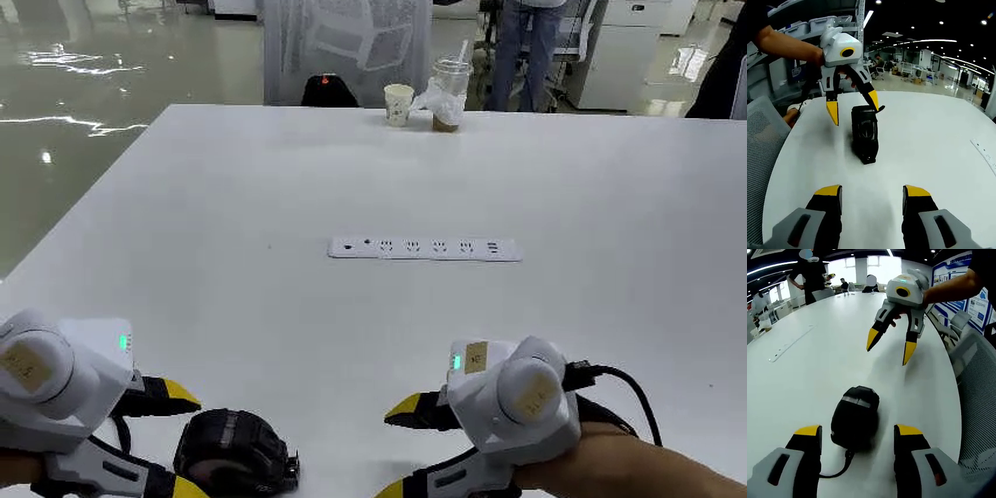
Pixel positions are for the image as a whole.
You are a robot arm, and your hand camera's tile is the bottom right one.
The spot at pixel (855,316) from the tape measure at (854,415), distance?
54.7 cm

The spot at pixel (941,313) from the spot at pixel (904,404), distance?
390.8 cm

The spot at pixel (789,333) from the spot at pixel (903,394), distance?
57.1 cm

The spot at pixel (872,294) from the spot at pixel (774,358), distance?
140.9 cm

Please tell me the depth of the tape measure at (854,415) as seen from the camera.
10.8 cm

